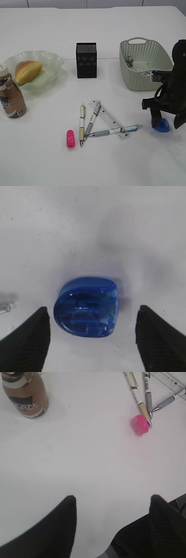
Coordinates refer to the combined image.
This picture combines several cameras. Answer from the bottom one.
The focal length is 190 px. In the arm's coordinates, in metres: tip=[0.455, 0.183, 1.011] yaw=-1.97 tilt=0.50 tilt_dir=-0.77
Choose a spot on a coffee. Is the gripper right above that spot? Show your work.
Coffee: at (24, 393)
Where the gripper would land: (86, 487)
Error right in the picture ≈ -0.094 m
Error up in the picture ≈ 0.134 m
Picture right, in the arm's axes = (cos(yaw), sin(yaw)) = (cos(-1.97), sin(-1.97)) = (-0.389, -0.921)
Picture up, in the arm's axes = (-sin(yaw), cos(yaw)) = (0.921, -0.389)
Move = error right × picture right + error up × picture up = -0.094 × (-0.389, -0.921) + 0.134 × (0.921, -0.389) = (0.160, 0.034) m
Goal = tip + move = (0.455, 0.183) + (0.160, 0.034) = (0.615, 0.217) m
Distance to move = √(0.160² + 0.034²) = 0.164 m
Lined up (within 0.02 m)? 0.164 ≥ 0.02, so no
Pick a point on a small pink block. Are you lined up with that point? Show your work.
Small pink block: at (139, 424)
Where the gripper would land: (86, 487)
Error right in the picture ≈ 0.094 m
Error up in the picture ≈ 0.119 m
Picture right, in the arm's axes = (cos(yaw), sin(yaw)) = (cos(-1.97), sin(-1.97)) = (-0.389, -0.921)
Picture up, in the arm's axes = (-sin(yaw), cos(yaw)) = (0.921, -0.389)
Move = error right × picture right + error up × picture up = 0.094 × (-0.389, -0.921) + 0.119 × (0.921, -0.389) = (0.073, -0.133) m
Goal = tip + move = (0.455, 0.183) + (0.073, -0.133) = (0.528, 0.050) m
Distance to move = √(0.073² + (-0.133)²) = 0.152 m
Lined up (within 0.02 m)? 0.152 ≥ 0.02, so no
